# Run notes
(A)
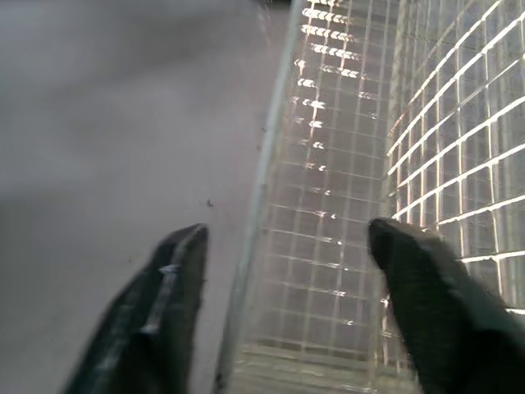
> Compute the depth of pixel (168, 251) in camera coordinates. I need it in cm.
Around 7.8 cm
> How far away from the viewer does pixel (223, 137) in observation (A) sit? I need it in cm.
Around 19.5 cm
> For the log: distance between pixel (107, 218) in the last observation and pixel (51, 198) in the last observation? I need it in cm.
Around 3.6 cm
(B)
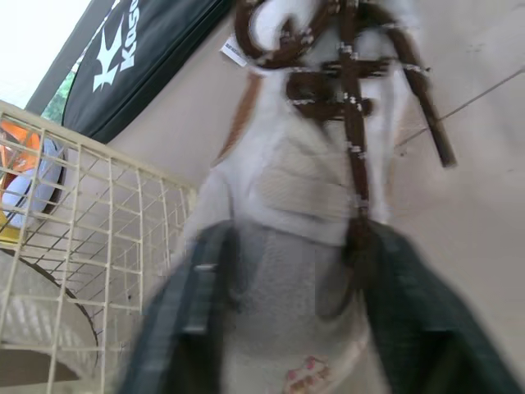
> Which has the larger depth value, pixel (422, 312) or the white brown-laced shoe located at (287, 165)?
The white brown-laced shoe located at (287, 165)
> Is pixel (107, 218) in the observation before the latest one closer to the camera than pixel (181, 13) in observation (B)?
Yes
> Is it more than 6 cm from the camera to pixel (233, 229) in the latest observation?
Yes
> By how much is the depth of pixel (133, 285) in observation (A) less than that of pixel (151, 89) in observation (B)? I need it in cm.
26.5 cm
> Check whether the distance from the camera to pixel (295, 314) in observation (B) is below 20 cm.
Yes
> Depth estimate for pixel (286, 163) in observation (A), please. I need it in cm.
Around 19.2 cm
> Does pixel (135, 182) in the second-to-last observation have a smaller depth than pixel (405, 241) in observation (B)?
No
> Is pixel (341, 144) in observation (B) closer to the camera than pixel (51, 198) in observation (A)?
Yes
